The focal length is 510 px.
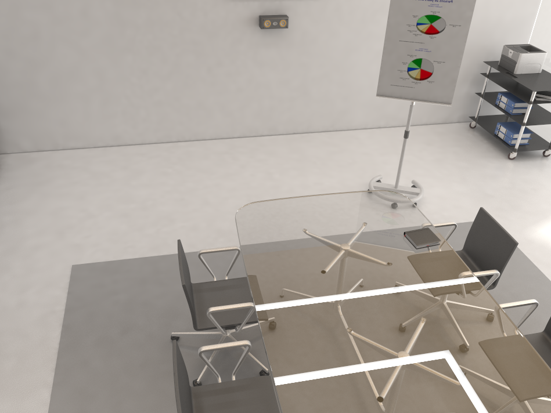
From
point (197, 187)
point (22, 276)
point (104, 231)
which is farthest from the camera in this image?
point (197, 187)

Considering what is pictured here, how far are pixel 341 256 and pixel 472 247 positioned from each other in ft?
3.59

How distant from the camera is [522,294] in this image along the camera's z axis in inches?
161

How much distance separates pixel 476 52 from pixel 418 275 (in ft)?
13.8

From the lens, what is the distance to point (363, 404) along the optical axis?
2.38 m

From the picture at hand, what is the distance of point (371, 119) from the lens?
6.49 meters

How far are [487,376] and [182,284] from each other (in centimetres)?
164

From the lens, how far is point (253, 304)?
2994mm

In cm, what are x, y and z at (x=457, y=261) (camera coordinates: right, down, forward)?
(115, 34, 326)

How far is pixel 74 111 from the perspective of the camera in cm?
560

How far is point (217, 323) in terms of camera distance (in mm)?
3021

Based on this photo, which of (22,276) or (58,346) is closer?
(58,346)

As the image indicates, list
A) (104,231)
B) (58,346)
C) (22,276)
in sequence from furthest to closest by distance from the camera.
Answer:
(104,231), (22,276), (58,346)

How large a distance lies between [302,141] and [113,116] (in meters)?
2.20

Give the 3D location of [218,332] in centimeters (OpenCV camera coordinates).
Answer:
(-39, 85, 348)

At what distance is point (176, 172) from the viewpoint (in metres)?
5.48

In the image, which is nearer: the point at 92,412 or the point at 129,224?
the point at 92,412

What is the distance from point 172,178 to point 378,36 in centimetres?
285

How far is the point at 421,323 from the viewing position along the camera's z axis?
9.20 ft

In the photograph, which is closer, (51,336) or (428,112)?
(51,336)

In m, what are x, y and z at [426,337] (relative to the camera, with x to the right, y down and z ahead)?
(0.79, 0.69, 2.72)

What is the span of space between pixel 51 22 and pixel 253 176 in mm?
2530

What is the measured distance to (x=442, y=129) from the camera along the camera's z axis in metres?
6.60
